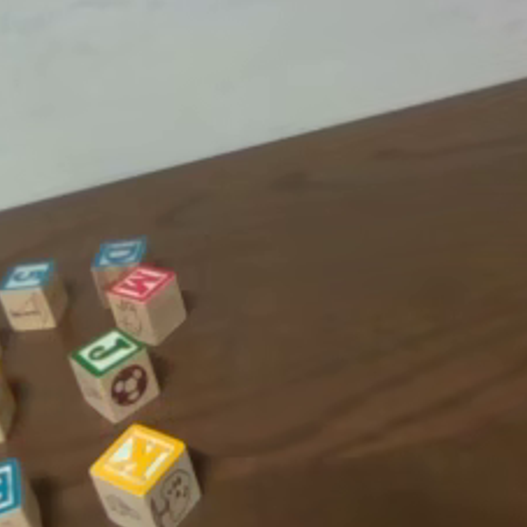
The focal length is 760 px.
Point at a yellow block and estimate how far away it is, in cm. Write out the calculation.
Pixel: (145, 477)
Edges: (112, 521), (182, 443)
Apparent span = √((182 − 112)² + (521 − 443)²) = 105 px
True span ≈ 4.4 cm
Depth = focal length × true span ÷ apparent span = 760 × 4.4 ÷ 105 = 31.8 cm
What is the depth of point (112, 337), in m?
0.376
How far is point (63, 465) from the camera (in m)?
0.355
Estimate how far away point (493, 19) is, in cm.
59.3
